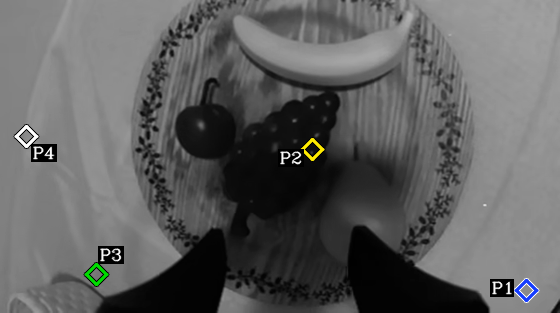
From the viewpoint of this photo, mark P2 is 9.9 in away.
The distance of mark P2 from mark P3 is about 13.6 in.
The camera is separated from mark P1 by 9.7 in.
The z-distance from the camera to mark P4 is 15.2 in.
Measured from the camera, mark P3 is 14.6 in away.
